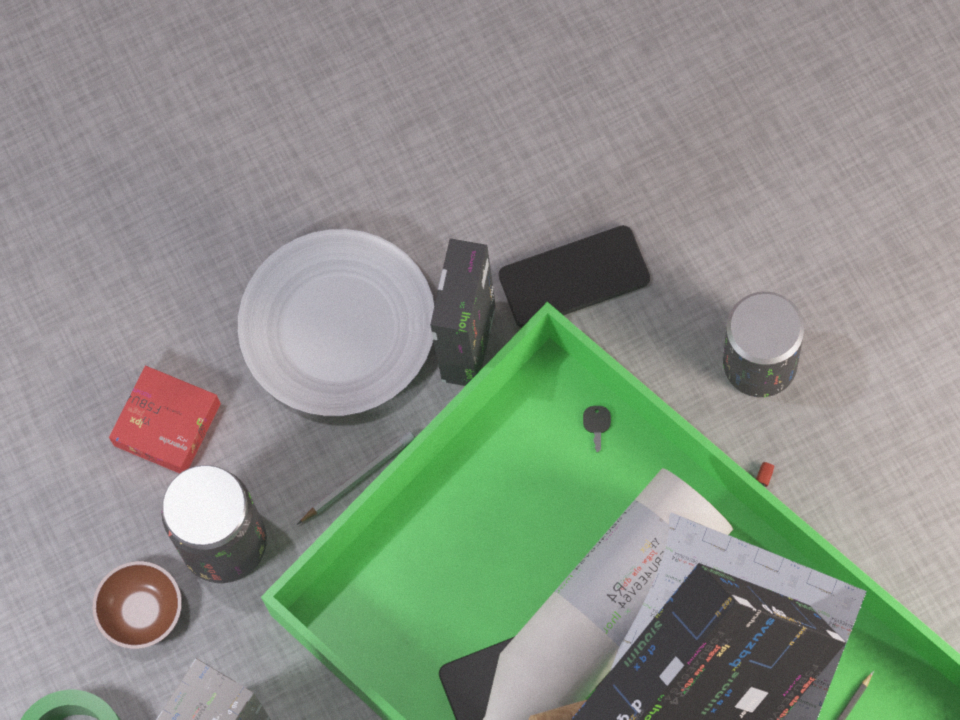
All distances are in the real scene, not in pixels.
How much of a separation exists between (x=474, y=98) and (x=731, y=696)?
29.81 inches

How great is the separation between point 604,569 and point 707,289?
35.2 cm

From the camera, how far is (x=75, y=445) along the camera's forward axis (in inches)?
105.24

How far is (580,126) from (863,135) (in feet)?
0.949

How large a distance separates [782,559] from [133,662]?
64.3 centimetres

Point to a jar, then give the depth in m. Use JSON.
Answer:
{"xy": [214, 524], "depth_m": 2.500}

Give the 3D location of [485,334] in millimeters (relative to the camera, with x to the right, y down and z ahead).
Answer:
(5, -25, 2653)

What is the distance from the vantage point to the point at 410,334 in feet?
8.794

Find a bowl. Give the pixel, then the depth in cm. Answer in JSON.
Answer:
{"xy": [136, 604], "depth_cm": 261.2}

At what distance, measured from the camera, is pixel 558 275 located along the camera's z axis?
2697 millimetres

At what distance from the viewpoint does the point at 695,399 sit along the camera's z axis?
2.655 metres

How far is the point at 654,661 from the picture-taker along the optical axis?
89.21 inches

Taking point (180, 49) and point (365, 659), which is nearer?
point (365, 659)

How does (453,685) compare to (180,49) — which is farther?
(180,49)

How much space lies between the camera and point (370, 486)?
256.5cm

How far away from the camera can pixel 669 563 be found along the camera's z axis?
2482mm

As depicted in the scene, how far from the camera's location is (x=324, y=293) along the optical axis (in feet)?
8.884

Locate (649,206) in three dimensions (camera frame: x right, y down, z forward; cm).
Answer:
(17.2, -15.6, 272.5)
